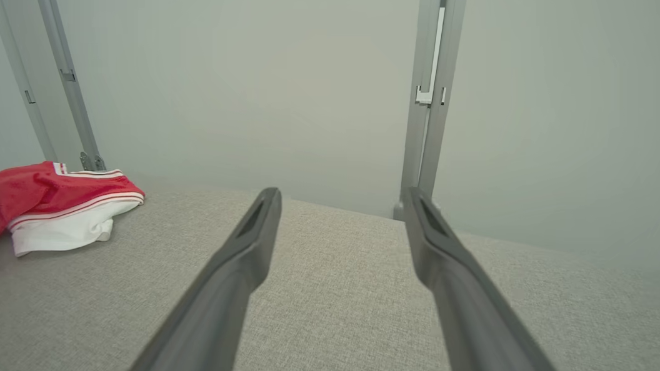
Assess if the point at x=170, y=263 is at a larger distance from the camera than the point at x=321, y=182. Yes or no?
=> no
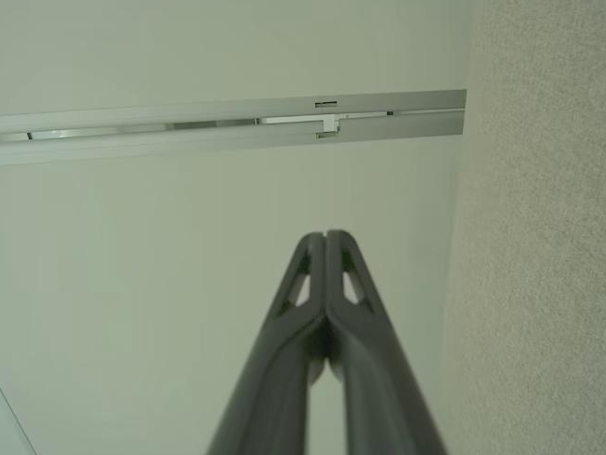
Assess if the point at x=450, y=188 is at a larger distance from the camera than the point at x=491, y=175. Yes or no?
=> yes
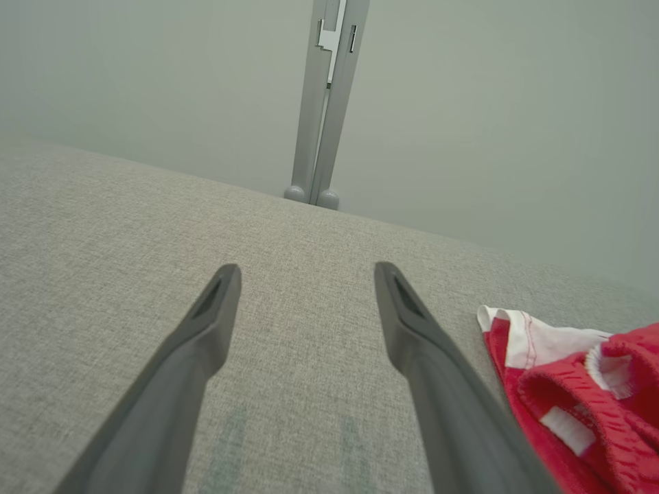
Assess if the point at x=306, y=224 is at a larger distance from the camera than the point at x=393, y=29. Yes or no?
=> no
